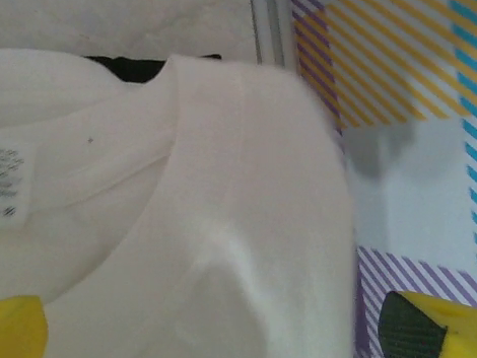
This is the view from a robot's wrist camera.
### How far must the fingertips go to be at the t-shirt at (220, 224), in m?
0.091 m

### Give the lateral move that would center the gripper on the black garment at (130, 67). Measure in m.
0.039 m to the left

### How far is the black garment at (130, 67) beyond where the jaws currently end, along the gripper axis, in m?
0.127 m

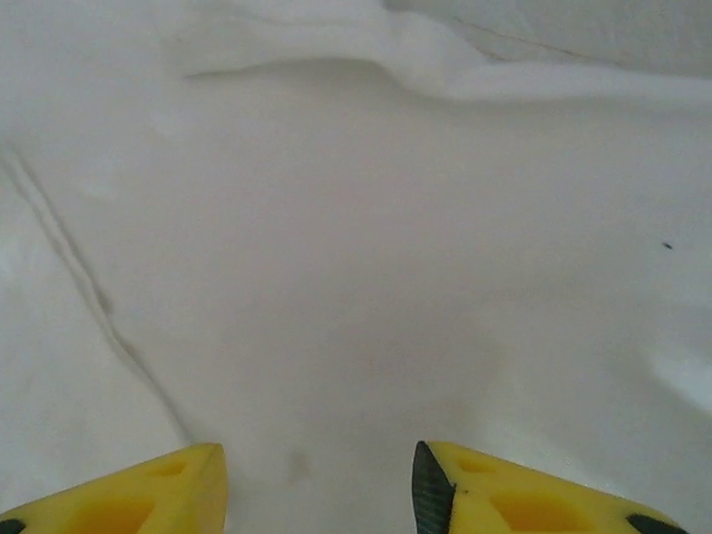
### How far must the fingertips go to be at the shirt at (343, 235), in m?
0.069 m

